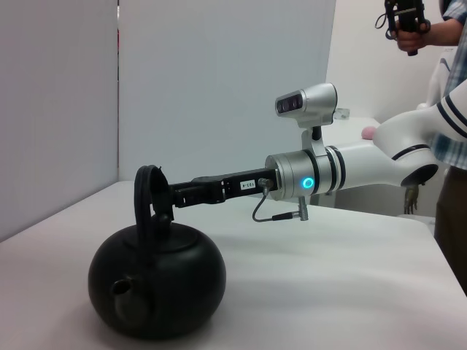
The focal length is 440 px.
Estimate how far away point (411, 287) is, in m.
0.56
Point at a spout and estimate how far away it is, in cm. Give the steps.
Position in the image: (132, 306)
Opposite edges: (114, 284), (143, 323)
Size in pixels = sqrt((143 - 114)^2 + (323 - 284)^2) = 49 px
Real size: about 4.3 cm
Distance from the camera = focal length * real size / size in pixels = 440 * 4.3 / 49 = 38.6 cm
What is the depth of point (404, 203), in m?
2.13
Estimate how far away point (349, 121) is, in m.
2.54
